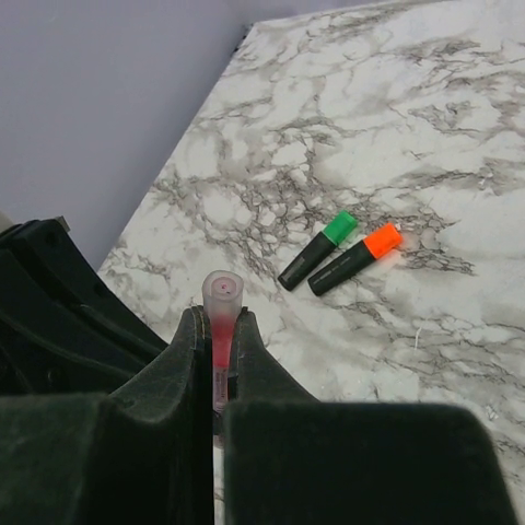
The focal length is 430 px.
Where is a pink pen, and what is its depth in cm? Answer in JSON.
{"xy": [222, 289], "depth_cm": 12.9}
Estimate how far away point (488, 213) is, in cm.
39.1
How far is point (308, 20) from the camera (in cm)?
68.9
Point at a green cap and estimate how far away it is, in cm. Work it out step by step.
Pixel: (339, 229)
Edge pixels: (329, 239), (351, 215)
Size in pixels = sqrt((351 - 329)^2 + (239 - 215)^2) = 33 px
Real size ≈ 3.5 cm
Distance = focal length * real size / size in pixels = 430 * 3.5 / 33 = 45.6 cm
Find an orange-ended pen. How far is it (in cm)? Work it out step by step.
Pixel: (381, 241)
Edge pixels: (312, 288), (397, 231)
Size in pixels = sqrt((397 - 312)^2 + (288 - 231)^2) = 102 px
Real size ≈ 10.3 cm
Distance = focal length * real size / size in pixels = 430 * 10.3 / 102 = 43.4 cm
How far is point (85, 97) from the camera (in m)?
0.694
